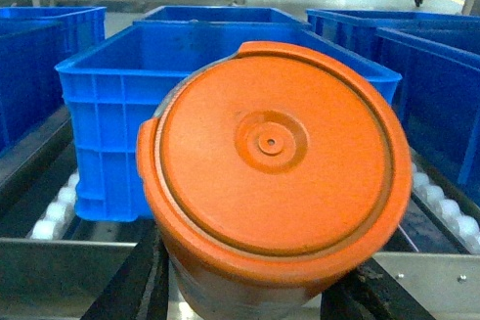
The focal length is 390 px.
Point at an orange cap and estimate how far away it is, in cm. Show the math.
Pixel: (274, 161)
Edge pixels: (211, 66), (339, 276)
Apparent span = sqrt((339 - 211)^2 + (276 - 66)^2) = 246 px
Real span ≈ 4.1 cm
Depth = focal length * real span / apparent span = 390 * 4.1 / 246 = 6.5 cm
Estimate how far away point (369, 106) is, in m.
0.070
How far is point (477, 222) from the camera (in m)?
0.460
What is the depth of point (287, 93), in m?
0.069
